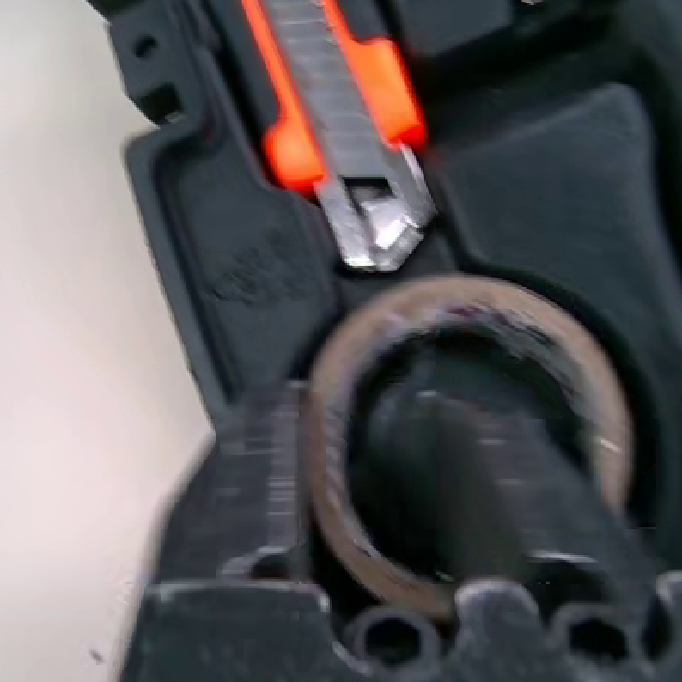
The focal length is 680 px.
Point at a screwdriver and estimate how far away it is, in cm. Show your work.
Location: (344, 138)
Edges: (266, 133), (418, 107)
Apparent span = sqrt((418 - 266)**2 + (133 - 107)**2) = 154 px
True span ~ 2.7 cm
Distance from the camera = focal length * true span / apparent span = 680 * 2.7 / 154 = 11.9 cm
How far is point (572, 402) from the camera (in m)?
0.096
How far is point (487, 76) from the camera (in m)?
0.123
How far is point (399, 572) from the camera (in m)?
0.094
